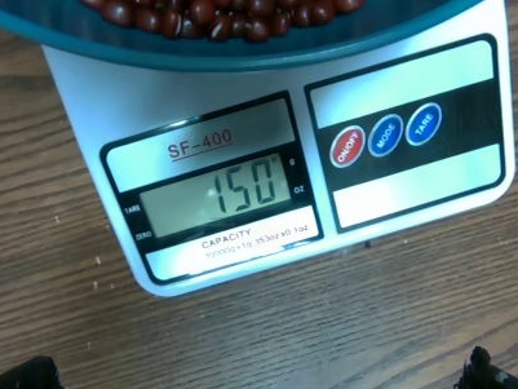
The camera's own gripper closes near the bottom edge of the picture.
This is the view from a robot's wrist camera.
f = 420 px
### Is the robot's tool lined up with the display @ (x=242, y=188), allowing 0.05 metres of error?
yes

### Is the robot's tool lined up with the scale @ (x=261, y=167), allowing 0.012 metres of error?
no

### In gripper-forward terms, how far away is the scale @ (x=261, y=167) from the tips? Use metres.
The remaining forward travel before the fingers are even with the scale @ (x=261, y=167) is 0.076 metres.

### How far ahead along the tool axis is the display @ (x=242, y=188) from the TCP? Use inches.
The axial distance from the jaws to the display @ (x=242, y=188) is 2.9 inches.

